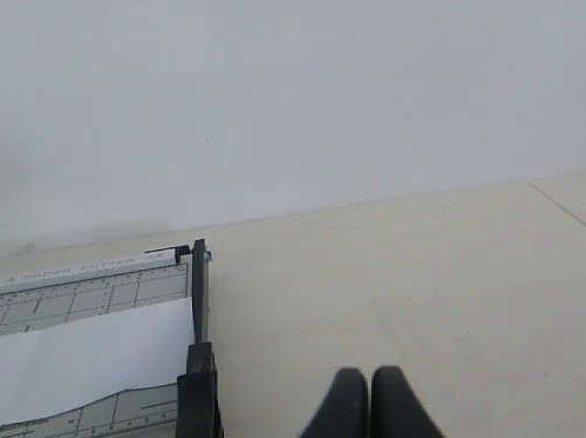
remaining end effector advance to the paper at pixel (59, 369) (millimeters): 259
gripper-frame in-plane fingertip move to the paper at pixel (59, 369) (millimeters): 213 to the left, 145 down
